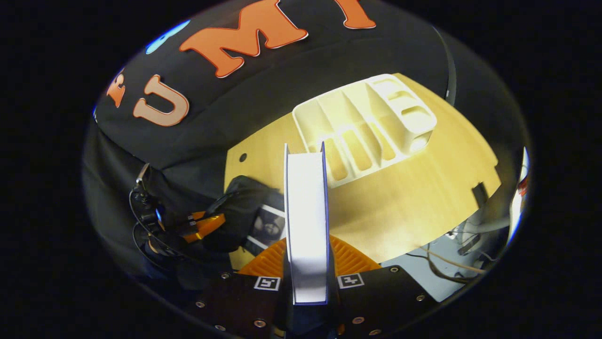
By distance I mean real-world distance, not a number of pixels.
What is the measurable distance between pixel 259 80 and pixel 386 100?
45.3cm

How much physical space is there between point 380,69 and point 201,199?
135.8 centimetres

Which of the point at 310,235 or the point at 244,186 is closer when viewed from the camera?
the point at 310,235

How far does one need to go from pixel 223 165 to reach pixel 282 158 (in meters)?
0.53

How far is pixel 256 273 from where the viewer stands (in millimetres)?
79

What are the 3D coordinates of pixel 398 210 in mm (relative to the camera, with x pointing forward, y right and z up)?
(341, 262, -114)

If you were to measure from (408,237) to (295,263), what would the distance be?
0.36m

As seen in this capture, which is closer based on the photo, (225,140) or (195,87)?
(195,87)

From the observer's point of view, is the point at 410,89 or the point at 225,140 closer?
the point at 410,89

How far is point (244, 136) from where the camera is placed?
2.489 feet

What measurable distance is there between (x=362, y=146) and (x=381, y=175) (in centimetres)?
12.6

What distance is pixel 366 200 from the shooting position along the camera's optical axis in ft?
1.32

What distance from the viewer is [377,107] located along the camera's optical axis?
1.333 feet

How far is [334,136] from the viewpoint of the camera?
51.4cm

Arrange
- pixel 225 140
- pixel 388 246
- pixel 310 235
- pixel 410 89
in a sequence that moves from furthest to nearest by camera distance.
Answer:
pixel 225 140
pixel 410 89
pixel 388 246
pixel 310 235

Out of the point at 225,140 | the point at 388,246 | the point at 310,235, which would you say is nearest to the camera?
the point at 310,235

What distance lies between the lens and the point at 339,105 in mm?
412

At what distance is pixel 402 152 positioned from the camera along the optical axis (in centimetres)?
37.9

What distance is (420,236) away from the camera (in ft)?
0.88

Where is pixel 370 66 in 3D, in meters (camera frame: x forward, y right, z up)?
(0.449, 0.302, 0.534)

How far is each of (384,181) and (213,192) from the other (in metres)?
1.03

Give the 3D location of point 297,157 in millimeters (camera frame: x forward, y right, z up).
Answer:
(133, -4, 16)

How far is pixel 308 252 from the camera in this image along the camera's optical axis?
10.8 centimetres
